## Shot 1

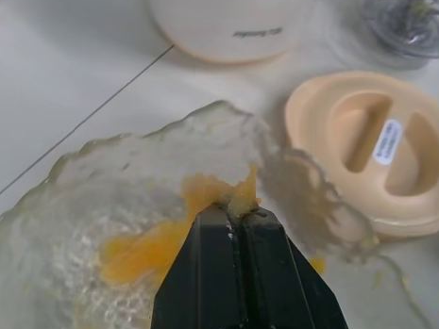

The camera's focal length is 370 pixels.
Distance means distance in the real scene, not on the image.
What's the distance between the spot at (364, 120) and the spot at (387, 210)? Roughly 7.5 centimeters
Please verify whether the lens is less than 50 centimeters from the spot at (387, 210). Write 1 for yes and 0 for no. 1
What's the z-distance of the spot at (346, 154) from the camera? Roughly 26.5 centimeters
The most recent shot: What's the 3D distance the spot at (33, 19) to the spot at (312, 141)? Roughly 23.2 centimeters
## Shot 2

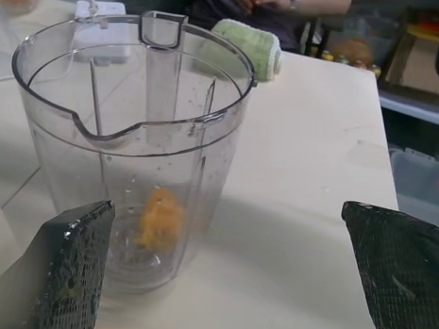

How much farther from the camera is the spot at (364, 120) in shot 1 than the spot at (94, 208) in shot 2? 19.6 centimeters
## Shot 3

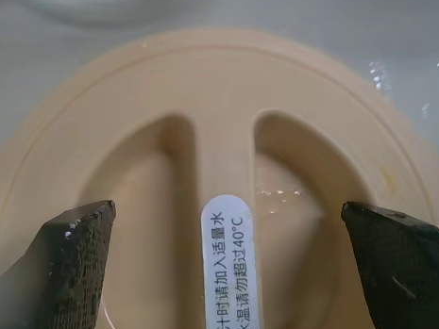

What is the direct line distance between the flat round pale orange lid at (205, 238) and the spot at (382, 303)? Roughly 4.2 centimeters
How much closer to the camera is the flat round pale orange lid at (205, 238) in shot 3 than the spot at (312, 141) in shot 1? 17.0 centimeters
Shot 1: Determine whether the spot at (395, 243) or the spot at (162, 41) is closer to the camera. The spot at (395, 243)
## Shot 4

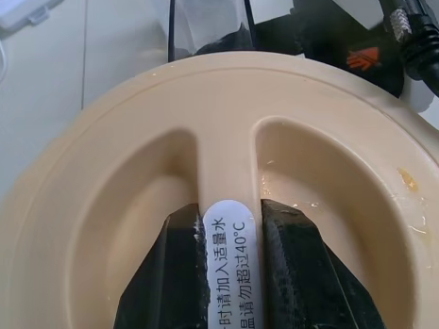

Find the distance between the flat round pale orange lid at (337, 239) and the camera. Roughly 11.1 centimeters
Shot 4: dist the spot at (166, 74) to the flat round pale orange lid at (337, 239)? Roughly 7.4 centimeters
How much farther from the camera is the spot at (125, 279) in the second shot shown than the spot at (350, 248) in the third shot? 14.7 centimeters
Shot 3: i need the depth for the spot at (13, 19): Roughly 12.2 centimeters
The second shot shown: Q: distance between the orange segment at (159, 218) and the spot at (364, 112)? Roughly 46.2 centimeters
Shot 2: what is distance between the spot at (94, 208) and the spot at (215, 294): Roughly 22.9 centimeters
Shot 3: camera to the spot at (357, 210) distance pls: Roughly 9.4 centimeters
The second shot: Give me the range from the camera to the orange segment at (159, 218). Roughly 21.1 centimeters
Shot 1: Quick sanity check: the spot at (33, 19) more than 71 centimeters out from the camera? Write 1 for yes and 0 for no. 0
